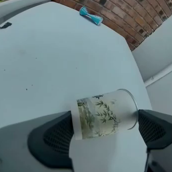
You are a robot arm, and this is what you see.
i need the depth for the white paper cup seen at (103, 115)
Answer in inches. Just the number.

3

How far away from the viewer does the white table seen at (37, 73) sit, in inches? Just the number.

5

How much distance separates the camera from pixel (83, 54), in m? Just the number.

0.21

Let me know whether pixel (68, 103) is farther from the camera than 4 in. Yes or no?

yes

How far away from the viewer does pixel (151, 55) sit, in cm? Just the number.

42

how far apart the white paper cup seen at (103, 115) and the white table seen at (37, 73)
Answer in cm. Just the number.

13

